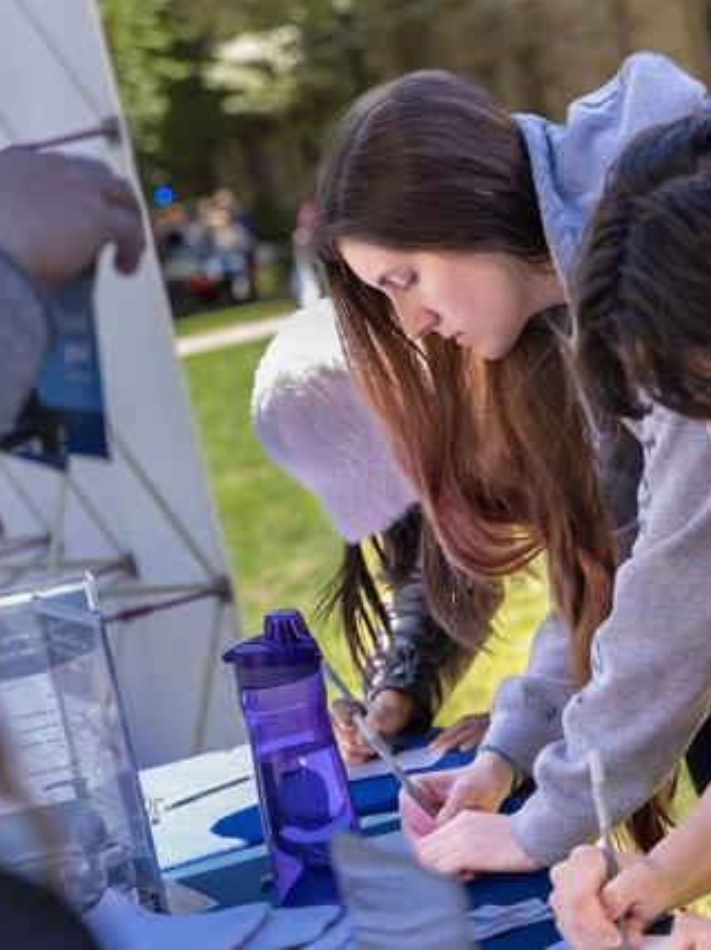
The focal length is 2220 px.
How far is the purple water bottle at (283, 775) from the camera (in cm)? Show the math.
Edges: (264, 617), (328, 903)
Physical size ≈ 28.4 cm
Size in the image = √((328 − 264)² + (903 − 617)²) = 293 px
Distance = focal length × physical size / size in the image = 2220 × 28.4 / 293 = 215.2 cm
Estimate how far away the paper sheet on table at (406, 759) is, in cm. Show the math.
Edges: (347, 776), (441, 756)
Physical size ≈ 11.0 cm
Size in the image = √((441 − 347)² + (776 − 756)²) = 96 px
Distance = focal length × physical size / size in the image = 2220 × 11.0 / 96 = 254.4 cm
